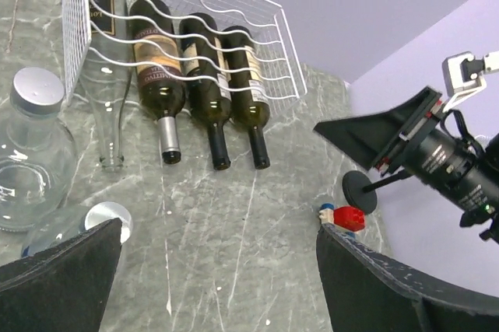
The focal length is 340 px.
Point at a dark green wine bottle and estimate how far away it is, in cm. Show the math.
Position in the image: (250, 100)
Endpoints: (239, 33), (258, 169)
Apparent size = √((258 − 239)² + (169 − 33)²) = 137 px
Physical size ≈ 26.6 cm
Depth = focal length × physical size ÷ apparent size = 340 × 26.6 ÷ 137 = 66.0 cm
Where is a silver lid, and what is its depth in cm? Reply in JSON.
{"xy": [36, 91], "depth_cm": 23.5}
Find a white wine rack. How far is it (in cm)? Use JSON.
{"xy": [258, 15], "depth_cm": 74.6}
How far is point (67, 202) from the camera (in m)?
0.45
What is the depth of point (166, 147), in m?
0.51
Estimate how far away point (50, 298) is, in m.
0.09
